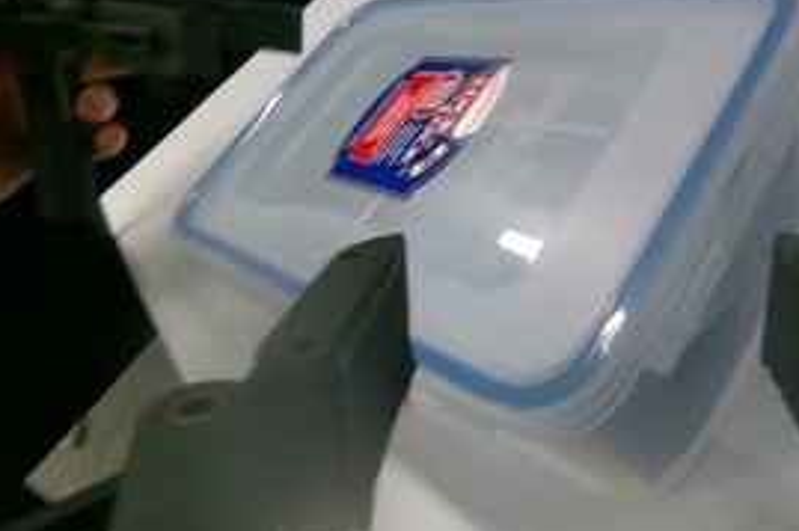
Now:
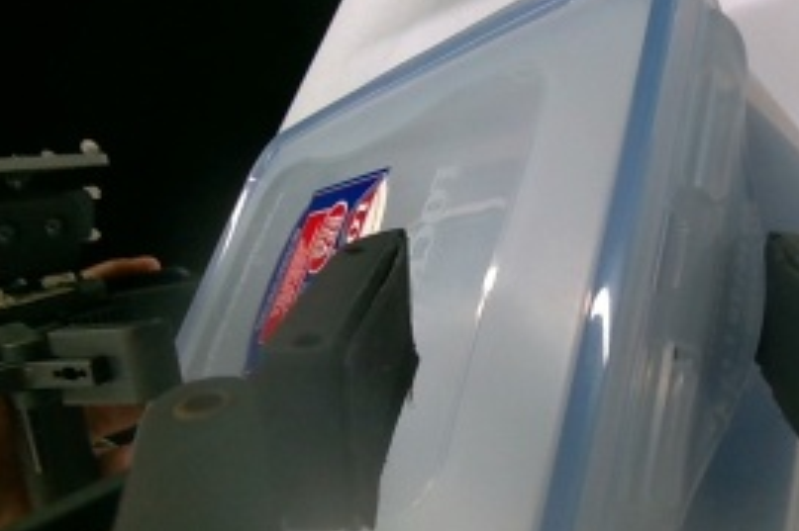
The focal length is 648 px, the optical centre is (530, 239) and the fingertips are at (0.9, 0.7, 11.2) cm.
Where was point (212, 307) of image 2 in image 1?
[285, 124]
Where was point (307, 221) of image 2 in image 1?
[414, 77]
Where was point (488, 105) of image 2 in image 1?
[611, 41]
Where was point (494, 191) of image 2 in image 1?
[598, 121]
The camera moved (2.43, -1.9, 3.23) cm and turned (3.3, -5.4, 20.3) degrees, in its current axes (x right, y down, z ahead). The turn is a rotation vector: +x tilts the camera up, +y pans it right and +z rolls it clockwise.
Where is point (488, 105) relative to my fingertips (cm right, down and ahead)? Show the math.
Same point in image 1: (611, 41)
Lens distortion: small
Without the rotation = (611, 41) rotated by (-3.3, 5.4, -20.3) degrees = (603, 52)
Shift in x = 603 - 488 = 115 px
Pixels from centre = 603 - 530 = 73 px
Depth = (focal length * move right - pixels from centre * move ahead) / shift = (648 * 2.43 - 73 * 3.23) / 115 = (1574.64 - 235.79) / 115 = 1338.85 / 115 = 11.6 cm
Right of the camera = (x - centre x) * depth / focal length = (488 - 530) * 11.6 / 648 = -0.8 cm
Down from the camera = (y - centre y) * depth / focal length = (105 - 239) * 11.6 / 648 = -2.4 cm
From the fingertips = (right, down, depth) - fingertips = (-0.8, -2.4, 11.6) - (0.9, 0.7, 11.2) = (-1.7, -3.1, 0.4) cm
If I closed now, would that point be between the fingertips? no
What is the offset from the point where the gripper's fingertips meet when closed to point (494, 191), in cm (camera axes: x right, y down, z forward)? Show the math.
Same point in image 1: (598, 121)
Lens distortion: small
Without the rotation = (598, 121) rotated by (-3.3, 5.4, -20.3) degrees = (619, 130)
Shift in x = 619 - 494 = 125 px
Pixels from centre = 619 - 530 = 89 px
Depth = (focal length * move right - pixels from centre * move ahead) / shift = (648 * 2.43 - 89 * 3.23) / 125 = (1574.64 - 287.47) / 125 = 1287.17 / 125 = 10.3 cm
Right of the camera = (x - centre x) * depth / focal length = (494 - 530) * 10.3 / 648 = -0.6 cm
Down from the camera = (y - centre y) * depth / focal length = (191 - 239) * 10.3 / 648 = -0.8 cm
From the fingertips = (right, down, depth) - fingertips = (-0.6, -0.8, 10.3) - (0.9, 0.7, 11.2) = (-1.5, -1.5, -0.9) cm
If I closed now, would that point be between the fingertips? maybe
